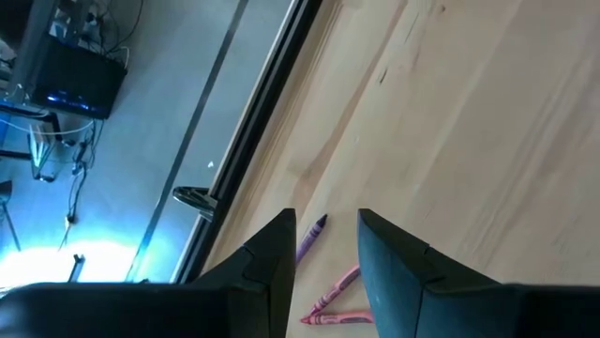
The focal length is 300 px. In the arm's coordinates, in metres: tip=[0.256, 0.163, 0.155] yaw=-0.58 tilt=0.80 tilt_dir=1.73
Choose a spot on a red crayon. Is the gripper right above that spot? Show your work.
Red crayon: at (352, 273)
Where the gripper would land: (432, 231)
Error right in the picture: about -0.069 m
Error up in the picture: about -0.037 m
Picture right, in the arm's axes = (cos(yaw), sin(yaw)) = (cos(-0.58), sin(-0.58)) = (0.836, -0.548)
Picture up, in the arm's axes = (-sin(yaw), cos(yaw)) = (0.548, 0.836)
Move = error right * picture right + error up * picture up = -0.069 * (0.836, -0.548) + (-0.037) * (0.548, 0.836) = (-0.078, 0.007) m
Target = tip + move = (0.256, 0.163) + (-0.078, 0.007) = (0.178, 0.170) m
Length of the move = sqrt((-0.078)^2 + 0.007^2) = 0.078 m
Lined up (within 0.02 m)? 0.078 >= 0.02, so no
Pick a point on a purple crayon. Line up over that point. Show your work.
Purple crayon: at (315, 230)
Where the gripper would land: (432, 231)
Error right in the picture: about -0.106 m
Error up in the picture: about 0.001 m
Picture right, in the arm's axes = (cos(yaw), sin(yaw)) = (cos(-0.58), sin(-0.58)) = (0.836, -0.548)
Picture up, in the arm's axes = (-sin(yaw), cos(yaw)) = (0.548, 0.836)
Move = error right * picture right + error up * picture up = -0.106 * (0.836, -0.548) + 0.001 * (0.548, 0.836) = (-0.088, 0.059) m
Target = tip + move = (0.256, 0.163) + (-0.088, 0.059) = (0.168, 0.222) m
Length of the move = sqrt((-0.088)^2 + 0.059^2) = 0.106 m
Lined up already (within 0.02 m)? 0.106 >= 0.02, so no
